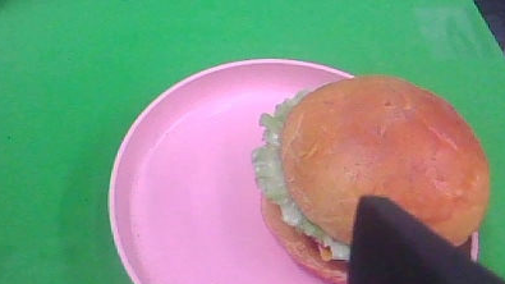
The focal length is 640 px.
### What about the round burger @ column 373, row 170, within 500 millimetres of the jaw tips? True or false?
true

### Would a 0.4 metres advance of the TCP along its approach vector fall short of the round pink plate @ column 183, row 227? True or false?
false

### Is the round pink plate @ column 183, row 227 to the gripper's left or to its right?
right

